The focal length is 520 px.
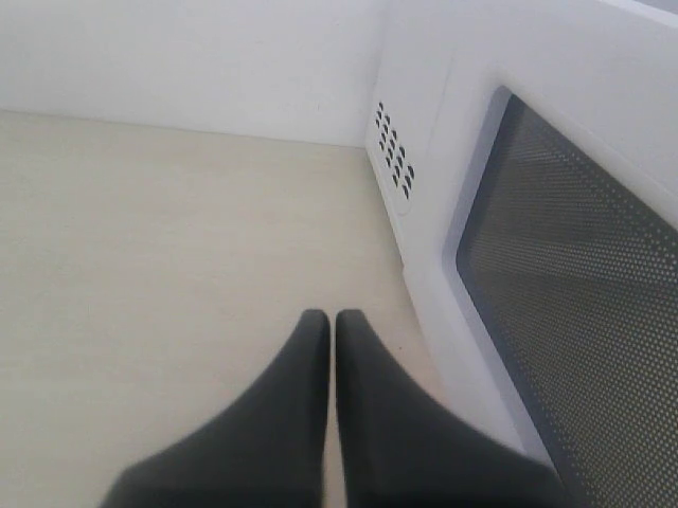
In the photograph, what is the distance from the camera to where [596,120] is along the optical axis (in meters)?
0.211

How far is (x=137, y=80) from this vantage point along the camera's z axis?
0.616m

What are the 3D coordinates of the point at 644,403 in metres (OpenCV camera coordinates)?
(0.112, 0.063, 0.191)

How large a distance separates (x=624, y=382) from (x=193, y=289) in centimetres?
30.8

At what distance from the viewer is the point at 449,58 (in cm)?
37.5

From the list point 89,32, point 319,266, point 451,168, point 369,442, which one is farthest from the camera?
point 89,32

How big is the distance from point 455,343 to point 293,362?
26.8 cm

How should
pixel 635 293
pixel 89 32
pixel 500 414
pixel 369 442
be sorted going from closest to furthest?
pixel 369 442
pixel 635 293
pixel 500 414
pixel 89 32

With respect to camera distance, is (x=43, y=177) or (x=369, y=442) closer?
(x=369, y=442)

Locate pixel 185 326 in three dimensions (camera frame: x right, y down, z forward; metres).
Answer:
(-0.109, 0.069, 0.377)

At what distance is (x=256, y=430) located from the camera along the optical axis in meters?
0.067

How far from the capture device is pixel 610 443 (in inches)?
8.11

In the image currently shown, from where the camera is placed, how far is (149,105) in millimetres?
635

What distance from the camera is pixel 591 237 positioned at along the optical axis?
224mm

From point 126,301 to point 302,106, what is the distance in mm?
346

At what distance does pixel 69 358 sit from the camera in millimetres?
340

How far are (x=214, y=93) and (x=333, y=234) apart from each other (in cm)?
25.4

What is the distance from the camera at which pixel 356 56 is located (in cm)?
60.9

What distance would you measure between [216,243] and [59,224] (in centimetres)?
13.6

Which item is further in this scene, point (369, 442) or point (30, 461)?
point (30, 461)

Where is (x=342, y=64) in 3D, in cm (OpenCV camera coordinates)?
(0.7, -19.6, 61.3)

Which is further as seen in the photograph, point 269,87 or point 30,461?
point 269,87

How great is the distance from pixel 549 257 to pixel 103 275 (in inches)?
12.92
